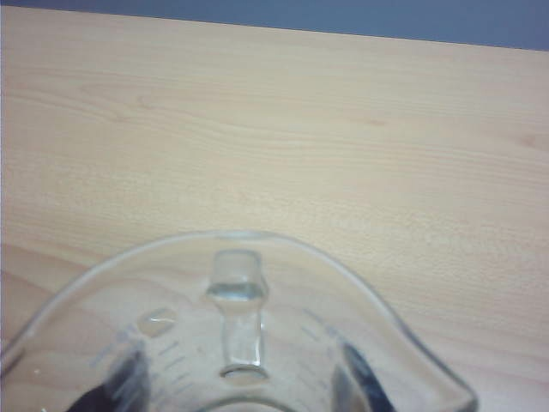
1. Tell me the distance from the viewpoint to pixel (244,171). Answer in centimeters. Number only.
21.1
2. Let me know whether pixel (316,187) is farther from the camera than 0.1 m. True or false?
true
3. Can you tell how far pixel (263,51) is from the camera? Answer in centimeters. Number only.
36.7
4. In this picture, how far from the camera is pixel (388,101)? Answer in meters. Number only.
0.285
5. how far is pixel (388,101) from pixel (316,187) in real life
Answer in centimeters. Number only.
12.3
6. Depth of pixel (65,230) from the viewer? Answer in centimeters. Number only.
17.3
